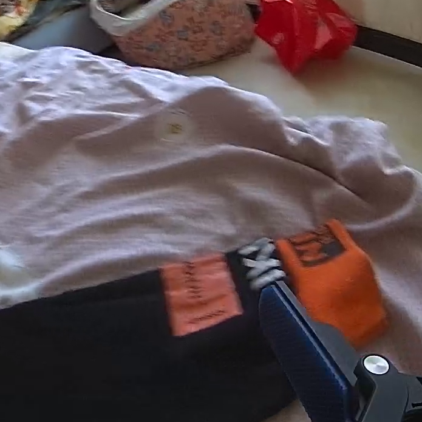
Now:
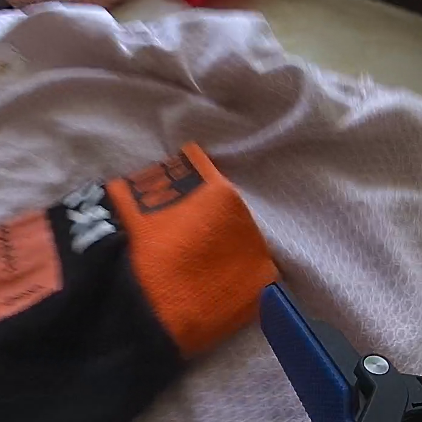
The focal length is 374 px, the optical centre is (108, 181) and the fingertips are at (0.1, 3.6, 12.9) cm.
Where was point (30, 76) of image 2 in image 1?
[206, 143]
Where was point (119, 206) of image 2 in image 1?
[286, 259]
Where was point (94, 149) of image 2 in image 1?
[261, 213]
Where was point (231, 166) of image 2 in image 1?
[359, 239]
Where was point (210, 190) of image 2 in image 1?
[349, 255]
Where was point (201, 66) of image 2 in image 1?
[345, 162]
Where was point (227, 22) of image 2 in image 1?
[363, 126]
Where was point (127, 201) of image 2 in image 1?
[292, 256]
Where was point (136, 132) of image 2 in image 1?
[293, 205]
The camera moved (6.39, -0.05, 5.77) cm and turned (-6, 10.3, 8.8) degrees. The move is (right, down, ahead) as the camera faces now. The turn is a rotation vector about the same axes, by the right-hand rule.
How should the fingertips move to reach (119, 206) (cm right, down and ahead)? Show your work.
Match in image 1: (286, 259)
Lens distortion: too large to triangulate
Depth by eye: about 15.7 cm
Right of the camera = (x - centre x) * depth / focal length = (119 - 108) * 15.7 / 374 = 0.5 cm
Down from the camera = (y - centre y) * depth / focal length = (206 - 181) * 15.7 / 374 = 1.0 cm
From the fingertips = (right, down, depth) - fingertips = (0.5, 1.0, 15.7) - (0.1, 3.6, 12.9) = (0.4, -2.6, 2.8) cm
Would the fingertips close on that exact spot? no
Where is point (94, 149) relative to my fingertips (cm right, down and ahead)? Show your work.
Match in image 1: (261, 213)
Lens distortion: too large to triangulate
Depth by eye: about 18.2 cm
Right of the camera = (x - centre x) * depth / focal length = (94 - 108) * 18.2 / 374 = -0.7 cm
Down from the camera = (y - centre y) * depth / focal length = (149 - 181) * 18.2 / 374 = -1.6 cm
From the fingertips = (right, down, depth) - fingertips = (-0.7, -1.6, 18.2) - (0.1, 3.6, 12.9) = (-0.8, -5.2, 5.3) cm
Would the fingertips close on that exact spot? no
